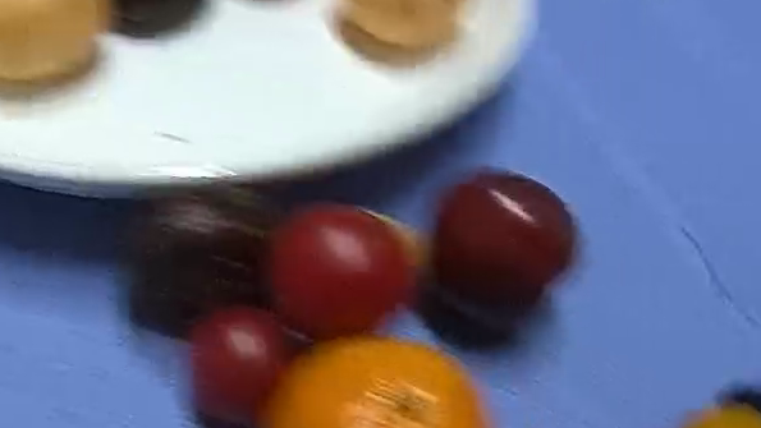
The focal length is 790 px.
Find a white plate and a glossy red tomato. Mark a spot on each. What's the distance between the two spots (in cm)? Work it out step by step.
White plate: pixel (258, 87), depth ~ 24.5 cm
Glossy red tomato: pixel (343, 277), depth ~ 16.5 cm
Difference in the image plane ~ 7.0 cm
Depth difference = 24.5 - 16.5 = 8.0 cm
Distance = sqrt(difference in the image plane**2 + depth difference**2) = sqrt(7.0**2 + 8.0**2) = 10.6 cm
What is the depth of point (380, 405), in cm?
15.1
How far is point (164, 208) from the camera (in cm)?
17.7
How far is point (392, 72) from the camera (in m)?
0.258
